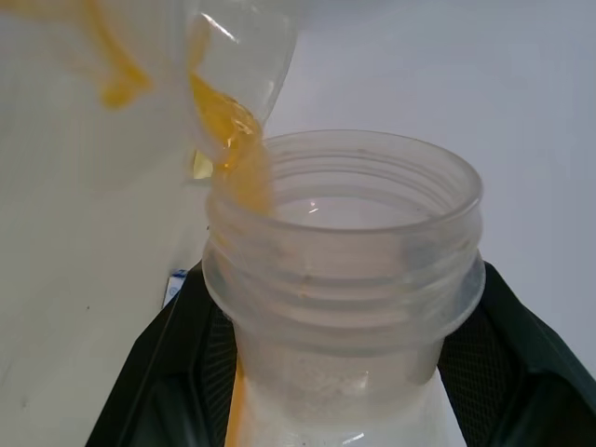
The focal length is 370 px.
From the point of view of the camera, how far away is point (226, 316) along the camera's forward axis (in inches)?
2.78

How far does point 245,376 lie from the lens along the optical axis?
82mm

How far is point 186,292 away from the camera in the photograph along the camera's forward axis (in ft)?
0.23

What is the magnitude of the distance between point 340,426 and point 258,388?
2.1 cm

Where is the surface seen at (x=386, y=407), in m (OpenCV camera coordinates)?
(0.021, 0.042, 0.083)

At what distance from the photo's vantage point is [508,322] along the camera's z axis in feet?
0.21

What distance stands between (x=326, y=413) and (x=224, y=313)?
0.04 meters

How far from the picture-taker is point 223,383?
71 millimetres

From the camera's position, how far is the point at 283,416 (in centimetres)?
8.8

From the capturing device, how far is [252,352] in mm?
74

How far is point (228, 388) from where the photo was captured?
0.07m

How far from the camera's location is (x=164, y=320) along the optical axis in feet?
0.22

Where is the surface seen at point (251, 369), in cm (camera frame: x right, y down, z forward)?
(-0.9, 3.1, 7.9)

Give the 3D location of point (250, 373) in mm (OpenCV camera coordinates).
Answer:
(-9, 33, 80)
